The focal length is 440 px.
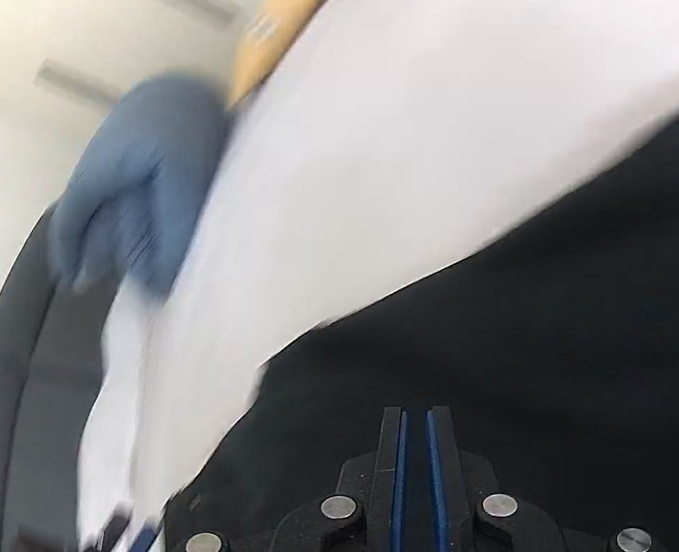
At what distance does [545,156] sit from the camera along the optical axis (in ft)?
0.617

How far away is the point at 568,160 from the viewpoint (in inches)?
6.92

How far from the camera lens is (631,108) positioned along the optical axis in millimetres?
153

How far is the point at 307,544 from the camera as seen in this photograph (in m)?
0.066

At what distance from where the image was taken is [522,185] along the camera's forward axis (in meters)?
0.195

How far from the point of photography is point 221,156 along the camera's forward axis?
966mm
